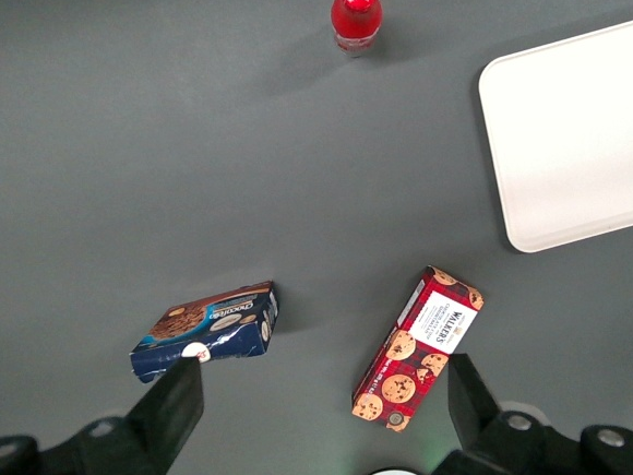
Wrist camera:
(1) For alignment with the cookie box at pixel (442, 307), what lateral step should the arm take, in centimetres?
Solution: 13.4 cm to the right
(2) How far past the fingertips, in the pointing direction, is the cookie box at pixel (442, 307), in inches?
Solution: 15.0 in
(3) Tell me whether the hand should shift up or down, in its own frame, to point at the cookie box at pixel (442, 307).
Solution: down
